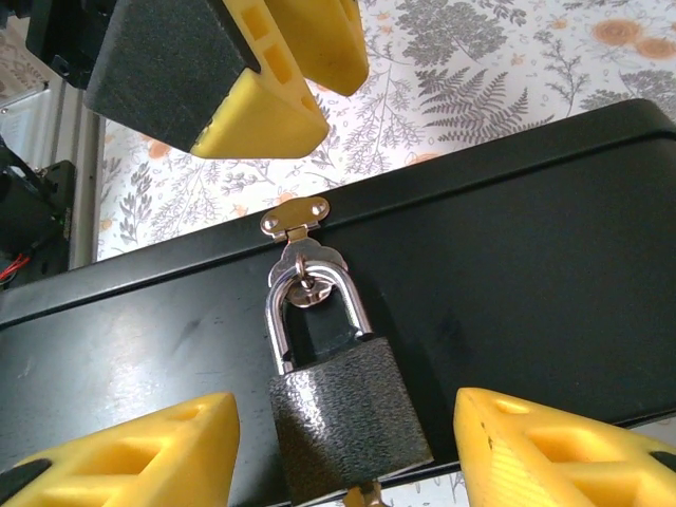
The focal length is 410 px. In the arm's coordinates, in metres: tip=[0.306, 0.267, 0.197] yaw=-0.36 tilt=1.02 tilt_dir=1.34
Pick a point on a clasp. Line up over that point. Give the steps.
Clasp: pixel (295, 218)
Spot straight below the gripper: (346, 410)
Error right in the image ≈ -0.016 m
Error up in the image ≈ 0.058 m
Image right, in the arm's axes = (cos(yaw), sin(yaw)) = (cos(-0.36), sin(-0.36)) = (0.936, -0.352)
Image up, in the arm's axes = (-sin(yaw), cos(yaw)) = (0.352, 0.936)
Move = error right × image right + error up × image up = -0.016 × (0.936, -0.352) + 0.058 × (0.352, 0.936) = (0.005, 0.060) m
Goal = tip + move = (0.306, 0.267) + (0.005, 0.060) = (0.311, 0.327) m
Length of the move = √(0.005² + 0.060²) = 0.060 m
Already lined up (within 0.02 m)? 0.060 ≥ 0.02, so no
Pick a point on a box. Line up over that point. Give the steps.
Box: pixel (550, 231)
Spot straight below the gripper: (346, 410)
Error right in the image ≈ 0.058 m
Error up in the image ≈ 0.045 m
Image right, in the arm's axes = (cos(yaw), sin(yaw)) = (cos(-0.36), sin(-0.36)) = (0.936, -0.352)
Image up, in the arm's axes = (-sin(yaw), cos(yaw)) = (0.352, 0.936)
Move = error right × image right + error up × image up = 0.058 × (0.936, -0.352) + 0.045 × (0.352, 0.936) = (0.070, 0.022) m
Goal = tip + move = (0.306, 0.267) + (0.070, 0.022) = (0.376, 0.289) m
Length of the move = √(0.070² + 0.022²) = 0.073 m
Already lined up (within 0.02 m)? 0.073 ≥ 0.02, so no
